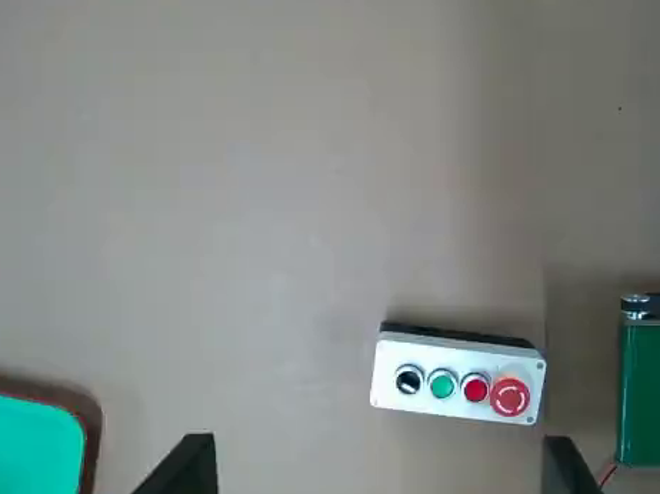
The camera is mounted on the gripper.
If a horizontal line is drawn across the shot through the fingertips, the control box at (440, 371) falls above it.
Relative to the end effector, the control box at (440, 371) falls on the right.
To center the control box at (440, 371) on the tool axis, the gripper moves 3.0cm to the right and 10.3cm down.
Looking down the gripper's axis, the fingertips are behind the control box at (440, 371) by 38.0cm.
